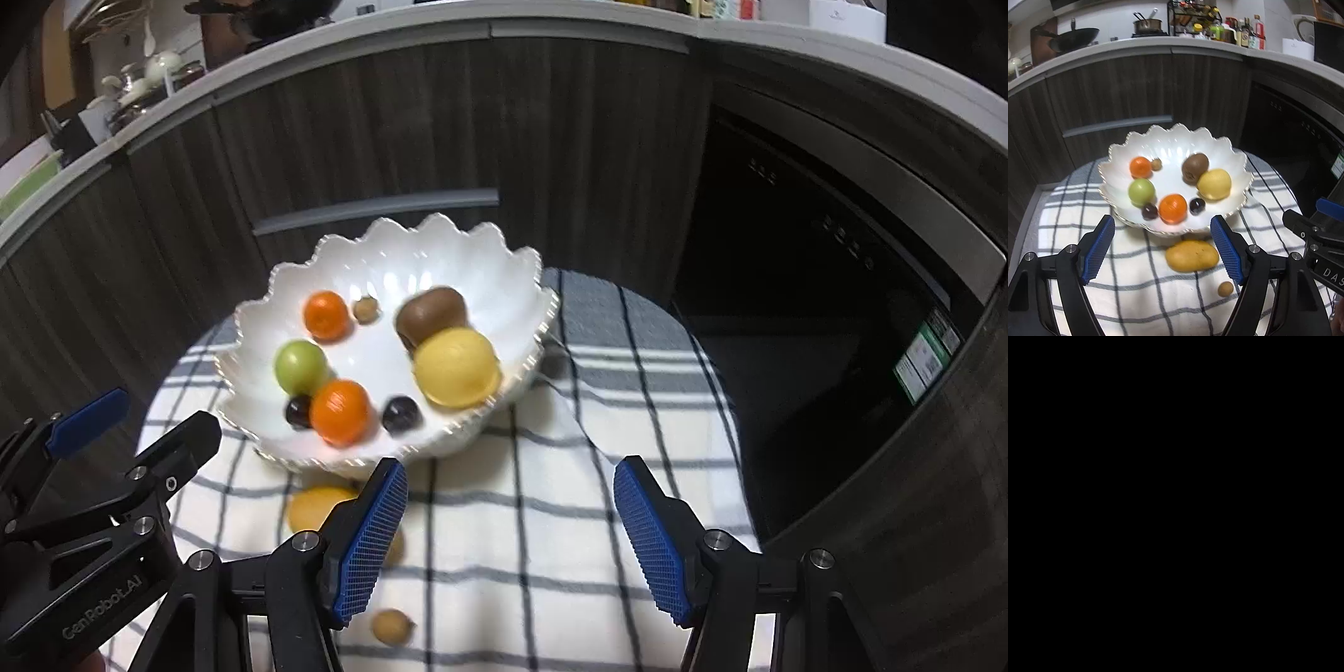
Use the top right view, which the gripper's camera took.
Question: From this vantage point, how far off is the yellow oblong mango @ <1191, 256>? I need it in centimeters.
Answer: About 19.1 cm from the camera.

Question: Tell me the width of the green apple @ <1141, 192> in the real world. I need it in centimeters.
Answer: I'd estimate 4.7 cm.

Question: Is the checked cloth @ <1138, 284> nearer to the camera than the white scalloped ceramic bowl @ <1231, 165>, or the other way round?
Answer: Should be the checked cloth.

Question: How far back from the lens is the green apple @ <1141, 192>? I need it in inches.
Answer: Roughly 10.2 in.

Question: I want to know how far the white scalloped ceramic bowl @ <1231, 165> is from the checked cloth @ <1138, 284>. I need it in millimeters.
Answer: Around 278 mm.

